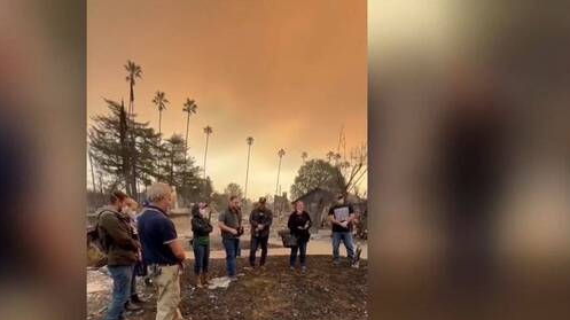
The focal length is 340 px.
Estimate the physical length of the black backpack from the picture. Report lengths in m. A rough figure will do. Tell me briefly. -> In real life, the black backpack is about 0.4 meters long.
Quick one: depth of the khaki pants, in m? A rough figure will do. Tell me briefly. -> The khaki pants sits 3.8 meters from the camera.
